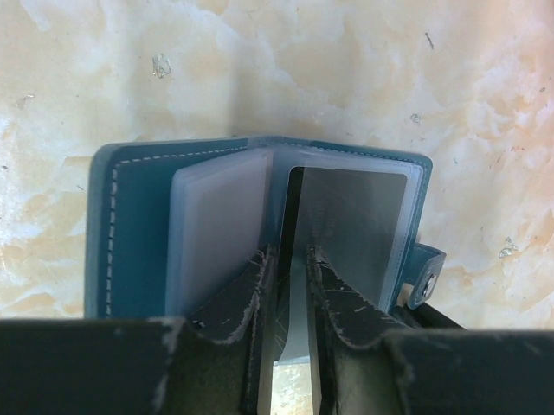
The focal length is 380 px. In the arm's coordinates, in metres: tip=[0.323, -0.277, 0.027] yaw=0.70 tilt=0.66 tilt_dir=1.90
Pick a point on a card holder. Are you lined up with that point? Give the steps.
Card holder: at (127, 225)
Spot straight below the gripper: (292, 255)
Error right in the picture ≈ -0.052 m
Error up in the picture ≈ 0.030 m
Picture right, in the arm's axes = (cos(yaw), sin(yaw)) = (cos(0.70), sin(0.70)) = (0.765, 0.644)
Picture up, in the arm's axes = (-sin(yaw), cos(yaw)) = (-0.644, 0.765)
Move = error right × picture right + error up × picture up = -0.052 × (0.765, 0.644) + 0.030 × (-0.644, 0.765) = (-0.059, -0.011) m
Goal = tip + move = (0.323, -0.277) + (-0.059, -0.011) = (0.264, -0.288) m
Distance to move = √((-0.059)² + (-0.011)²) = 0.060 m
Lined up (within 0.02 m)? 0.060 ≥ 0.02, so no
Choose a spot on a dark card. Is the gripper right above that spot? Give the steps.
Dark card: at (352, 220)
Spot straight below the gripper: (292, 255)
Error right in the picture ≈ 0.024 m
Error up in the picture ≈ 0.014 m
Picture right, in the arm's axes = (cos(yaw), sin(yaw)) = (cos(0.70), sin(0.70)) = (0.765, 0.644)
Picture up, in the arm's axes = (-sin(yaw), cos(yaw)) = (-0.644, 0.765)
Move = error right × picture right + error up × picture up = 0.024 × (0.765, 0.644) + 0.014 × (-0.644, 0.765) = (0.009, 0.026) m
Goal = tip + move = (0.323, -0.277) + (0.009, 0.026) = (0.332, -0.251) m
Distance to move = √(0.009² + 0.026²) = 0.028 m
Lined up (within 0.02 m)? 0.028 ≥ 0.02, so no
